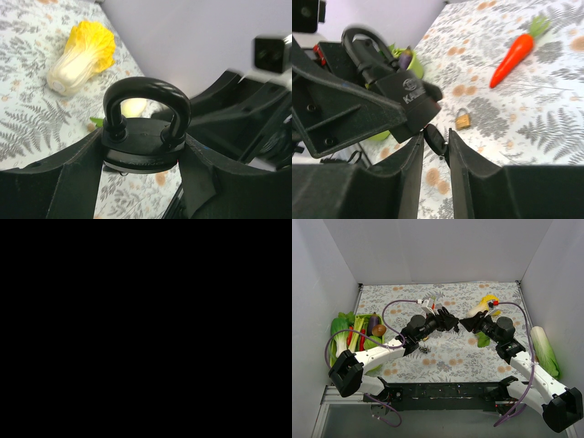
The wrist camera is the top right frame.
- distance from camera to pixel (418, 72) in cm?
- The distance between the lens and pixel (418, 72) is 61 centimetres.
- how far the black padlock near (406, 102) from pixel (418, 72)
[cm]
- The real-world distance between the black padlock near (406, 102) and pixel (418, 72) is approximately 49 centimetres.
- Compare the depth of pixel (459, 207) and the black-headed key near (436, 139); which is closer to the camera?
- Comparing how far pixel (459, 207) and the black-headed key near (436, 139) are from the camera, the nearer is pixel (459, 207).
- depth from camera for the black padlock near (406, 102)
[cm]
- From the viewpoint of this photo, the black padlock near (406, 102) is 14 centimetres away.
